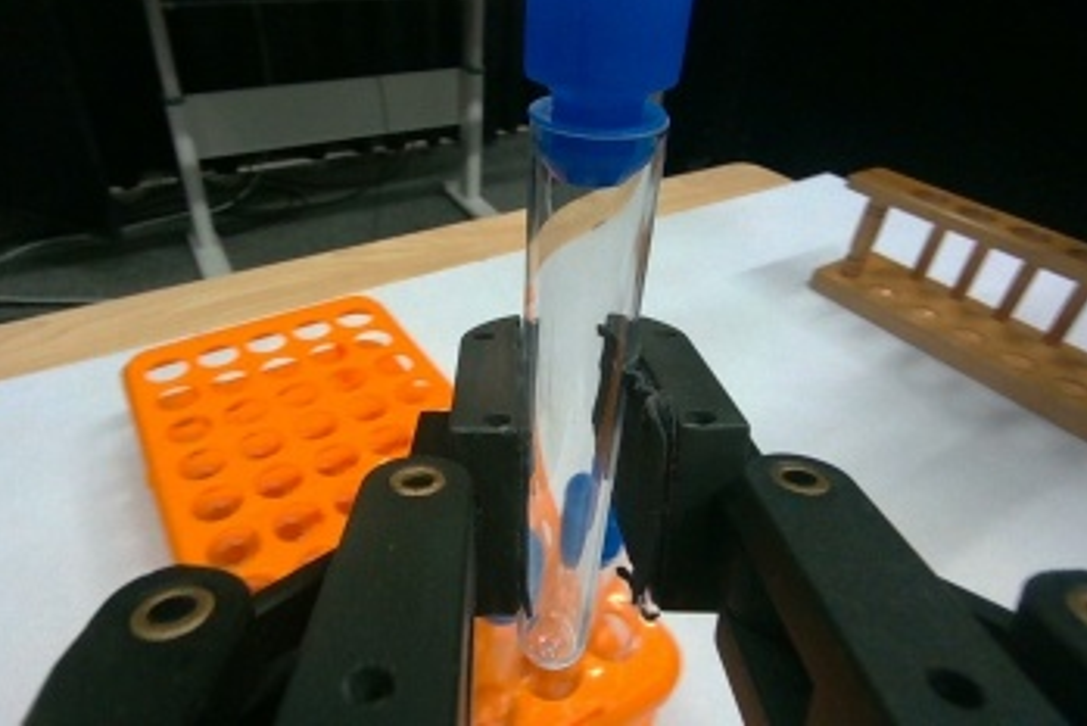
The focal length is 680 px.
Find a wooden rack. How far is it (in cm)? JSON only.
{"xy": [1069, 384], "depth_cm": 38.4}
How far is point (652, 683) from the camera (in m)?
0.20
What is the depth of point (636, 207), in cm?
6.5
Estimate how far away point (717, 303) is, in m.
0.46
